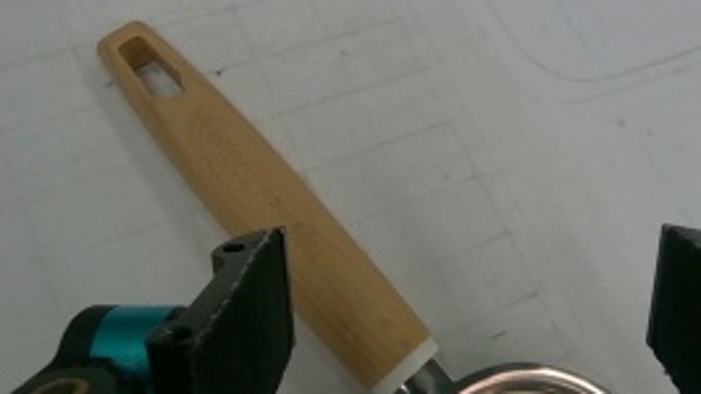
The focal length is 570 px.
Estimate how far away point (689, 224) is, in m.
0.183
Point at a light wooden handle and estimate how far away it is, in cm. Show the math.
Pixel: (250, 190)
Edges: (114, 32), (410, 373)
Span in pixels = sqrt((410 - 114)**2 + (373 - 32)**2) = 452 px
Actual span ~ 11.7 cm
Distance from the camera = focal length * actual span / span in pixels = 570 * 11.7 / 452 = 14.8 cm
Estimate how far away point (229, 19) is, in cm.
17.2
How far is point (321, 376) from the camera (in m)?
0.147
